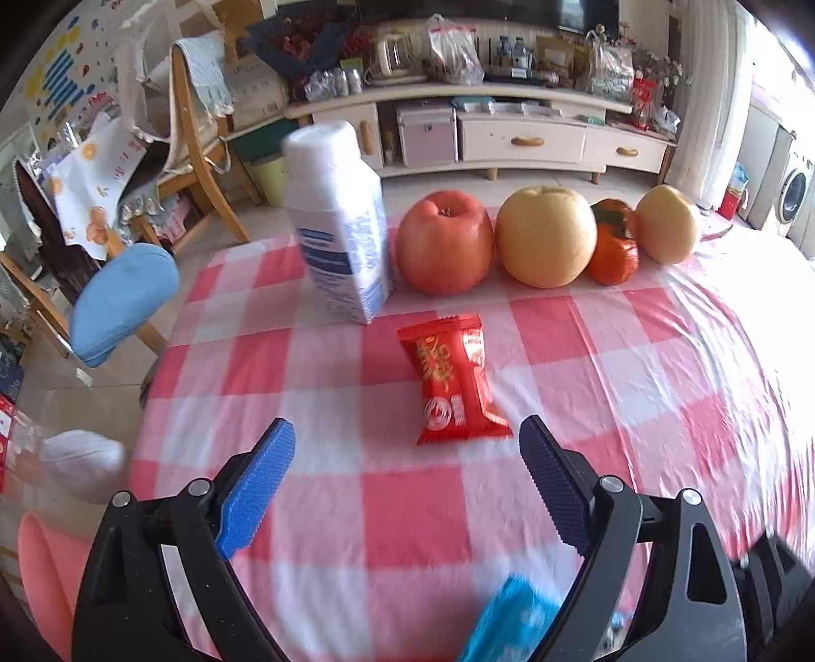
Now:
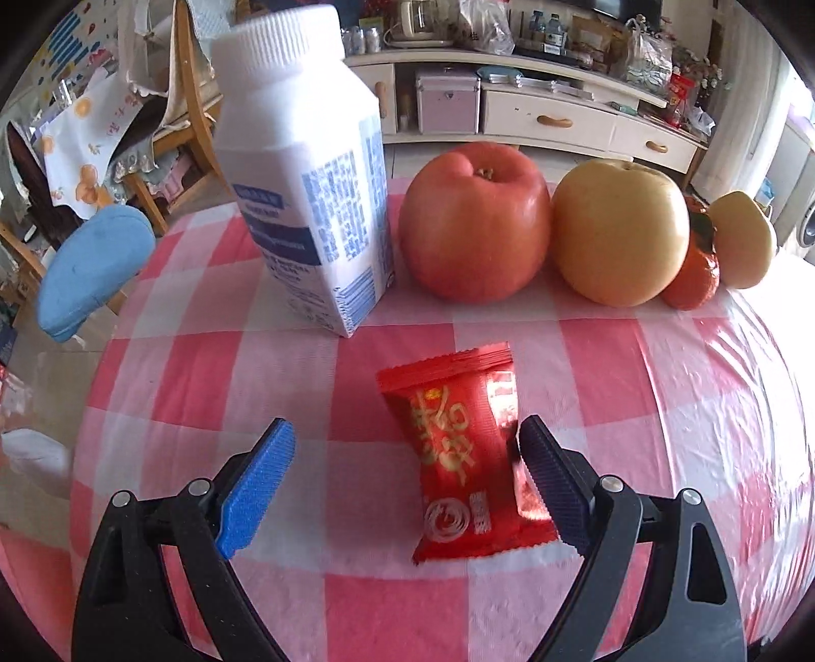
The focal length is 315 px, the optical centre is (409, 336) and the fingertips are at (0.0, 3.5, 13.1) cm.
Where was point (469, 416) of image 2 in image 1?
[451, 351]
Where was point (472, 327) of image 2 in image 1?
[449, 310]
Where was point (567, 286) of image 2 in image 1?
[512, 278]
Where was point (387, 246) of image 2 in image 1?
[389, 264]
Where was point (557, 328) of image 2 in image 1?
[507, 306]
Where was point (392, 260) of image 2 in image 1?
[393, 273]
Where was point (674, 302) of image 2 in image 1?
[602, 281]
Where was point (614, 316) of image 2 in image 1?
[551, 295]
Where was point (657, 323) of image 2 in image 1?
[588, 297]
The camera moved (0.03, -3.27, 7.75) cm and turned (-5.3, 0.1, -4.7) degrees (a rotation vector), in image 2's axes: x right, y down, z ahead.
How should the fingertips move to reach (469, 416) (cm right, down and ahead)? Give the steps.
Match in image 1: (451, 351)
Lens distortion: small
Without the rotation = (451, 351) rotated by (5.3, -0.1, 4.7) degrees = (450, 325)
Shift in y = 325 - 416 = -91 px
Pixels from centre = 325 - 336 = -11 px
Depth = (focal length * move down - pixels from centre * move ahead) / shift = (315 * (-3.27) - (-11) * 7.75) / (-91) = (-1030.05 - (-85.25)) / (-91) = -944.8 / (-91) = 10.4 cm
Right of the camera = (x - centre x) * depth / focal length = (469 - 409) * 10.4 / 315 = 2.0 cm
Down from the camera = (y - centre y) * depth / focal length = (416 - 336) * 10.4 / 315 = 2.6 cm
Offset = (right, down, depth) - fingertips = (2.0, 2.6, 10.4) - (0.0, 3.5, 13.1) = (2.0, -0.9, -2.7) cm
Between the fingers? maybe
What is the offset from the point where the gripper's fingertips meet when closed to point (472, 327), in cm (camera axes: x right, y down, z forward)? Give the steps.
Match in image 1: (449, 310)
Lens distortion: small
Without the rotation = (449, 310) rotated by (5.3, -0.1, 4.7) degrees = (452, 284)
Shift in y = 284 - 327 = -43 px
Pixels from centre = 284 - 336 = -52 px
Depth = (focal length * move down - pixels from centre * move ahead) / shift = (315 * (-3.27) - (-52) * 7.75) / (-43) = (-1030.05 - (-403)) / (-43) = -627.05 / (-43) = 14.6 cm
Right of the camera = (x - centre x) * depth / focal length = (472 - 409) * 14.6 / 315 = 2.9 cm
Down from the camera = (y - centre y) * depth / focal length = (327 - 336) * 14.6 / 315 = -0.4 cm
Offset = (right, down, depth) - fingertips = (2.9, -0.4, 14.6) - (0.0, 3.5, 13.1) = (2.9, -3.9, 1.5) cm
Between the fingers? no
